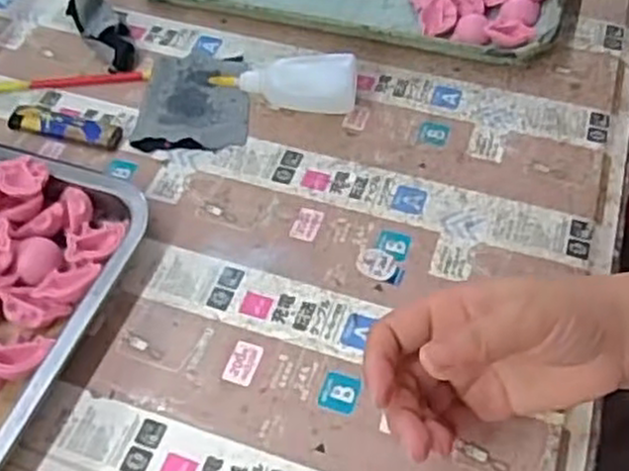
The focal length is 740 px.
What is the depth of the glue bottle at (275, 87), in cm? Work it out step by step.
Endpoints: (210, 82), (357, 82)
Physical span ≈ 10.4 cm
Apparent span = 357 − 210 = 147 px
Depth = focal length × physical span ÷ apparent span = 740 × 10.4 ÷ 147 = 52.4 cm
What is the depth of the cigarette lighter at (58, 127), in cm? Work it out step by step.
Endpoints: (10, 114), (123, 138)
Physical span ≈ 8.1 cm
Apparent span = √((123 − 10)² + (138 − 114)²) = 116 px
Depth = focal length × physical span ÷ apparent span = 740 × 8.1 ÷ 116 = 51.7 cm
